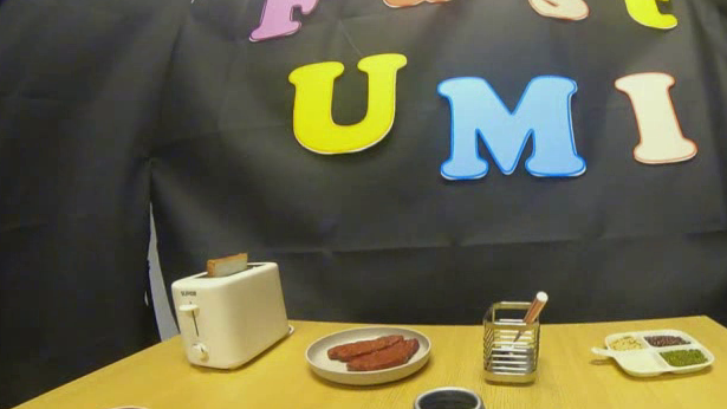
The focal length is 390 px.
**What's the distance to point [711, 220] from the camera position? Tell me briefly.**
Depth: 567 millimeters.

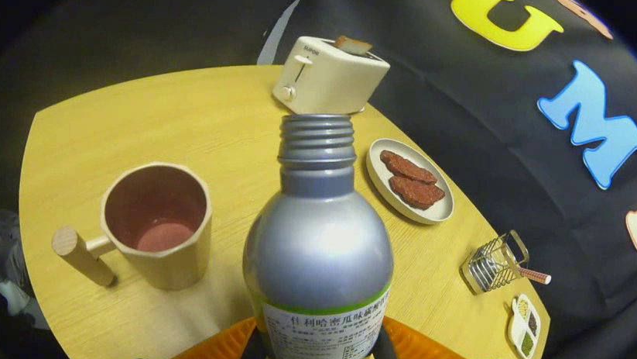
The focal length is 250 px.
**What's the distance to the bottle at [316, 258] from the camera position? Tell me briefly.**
Depth: 75 millimeters.

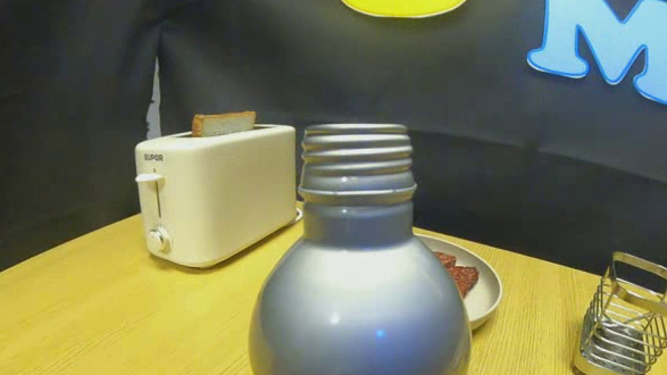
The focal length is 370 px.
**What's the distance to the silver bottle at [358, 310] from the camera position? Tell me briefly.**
Depth: 74 millimeters.

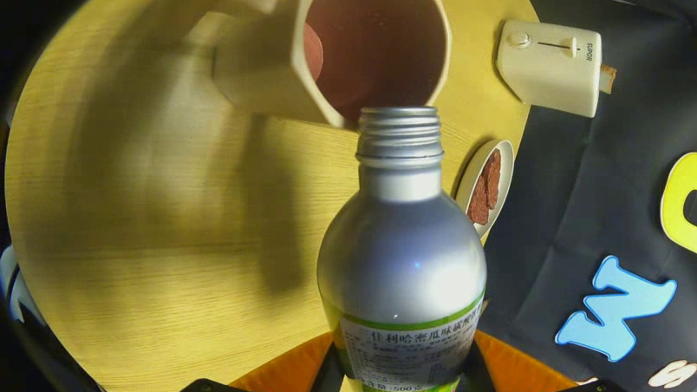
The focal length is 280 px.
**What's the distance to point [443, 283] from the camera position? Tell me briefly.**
Depth: 76 millimeters.

